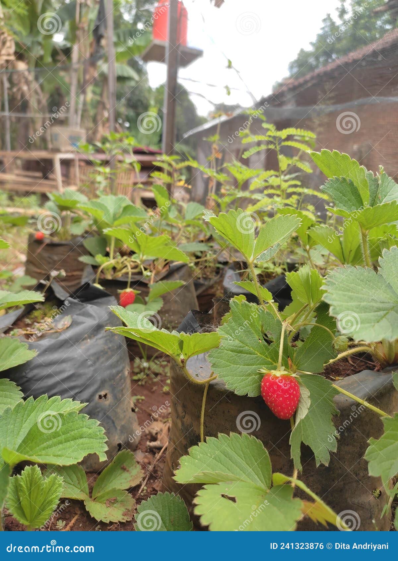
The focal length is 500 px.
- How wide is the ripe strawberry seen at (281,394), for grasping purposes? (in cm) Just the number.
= 2.3
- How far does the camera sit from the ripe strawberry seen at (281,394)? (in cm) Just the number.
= 29.2
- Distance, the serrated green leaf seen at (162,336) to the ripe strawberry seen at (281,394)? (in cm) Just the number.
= 8.0
